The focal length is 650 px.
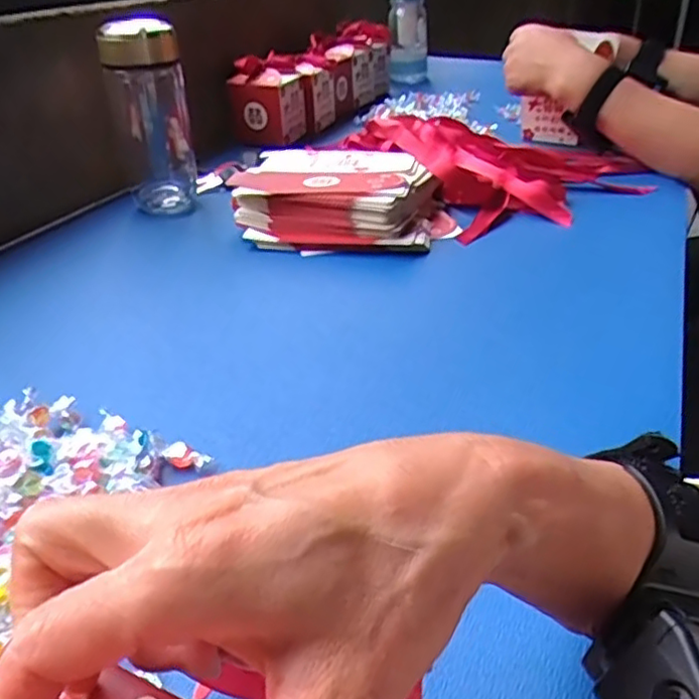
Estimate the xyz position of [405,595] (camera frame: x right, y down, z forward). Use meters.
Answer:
(0.013, 0.055, 0.146)

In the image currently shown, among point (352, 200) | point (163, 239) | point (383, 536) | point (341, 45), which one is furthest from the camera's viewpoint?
point (341, 45)

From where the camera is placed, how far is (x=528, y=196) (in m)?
0.688

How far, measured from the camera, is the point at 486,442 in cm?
17.9

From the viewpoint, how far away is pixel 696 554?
0.210 m

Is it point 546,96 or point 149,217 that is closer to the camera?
point 149,217

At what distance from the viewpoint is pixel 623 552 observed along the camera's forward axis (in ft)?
0.651

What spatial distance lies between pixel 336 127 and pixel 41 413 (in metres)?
0.818

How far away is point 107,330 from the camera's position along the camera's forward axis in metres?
0.509

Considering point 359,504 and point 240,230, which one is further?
point 240,230

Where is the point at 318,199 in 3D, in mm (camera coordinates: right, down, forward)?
(-29, -144, 619)

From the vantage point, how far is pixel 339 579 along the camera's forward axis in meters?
0.144

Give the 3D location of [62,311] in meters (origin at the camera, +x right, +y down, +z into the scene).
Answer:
(-0.241, -0.032, 0.543)

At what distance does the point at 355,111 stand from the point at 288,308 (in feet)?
2.319

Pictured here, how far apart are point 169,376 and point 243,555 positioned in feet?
1.057

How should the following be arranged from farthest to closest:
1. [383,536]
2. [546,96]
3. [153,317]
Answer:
[546,96] > [153,317] > [383,536]

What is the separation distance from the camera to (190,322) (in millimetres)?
507

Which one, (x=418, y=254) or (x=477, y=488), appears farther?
(x=418, y=254)

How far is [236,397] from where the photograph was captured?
0.422 meters

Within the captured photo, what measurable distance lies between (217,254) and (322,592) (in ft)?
1.689

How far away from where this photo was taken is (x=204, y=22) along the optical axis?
1003 mm

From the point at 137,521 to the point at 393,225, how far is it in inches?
18.58

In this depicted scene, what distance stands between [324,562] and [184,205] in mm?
663
